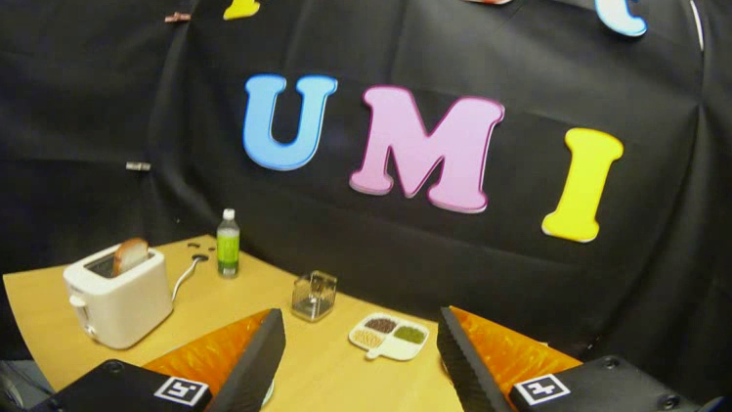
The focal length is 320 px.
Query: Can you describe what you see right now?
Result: I see a toaster with bread, a bottle, a clear container and a divided white dish on a table, with colourful letters on a black backdrop behind them and my gripper's fingers in front.
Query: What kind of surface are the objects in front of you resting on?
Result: A light wood-coloured tabletop.
Query: Say the depth of the surface at x=590, y=6.
Result: 500 millimeters.
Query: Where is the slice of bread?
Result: The slice of bread is in a slot of the white toaster.
Query: The surface at x=386, y=213 closer than 1200 millimeters to the lens?
Result: Yes.
Query: How far off is the green-labelled bottle at x=228, y=244 from the surface at x=386, y=213?
Result: 418 millimeters.
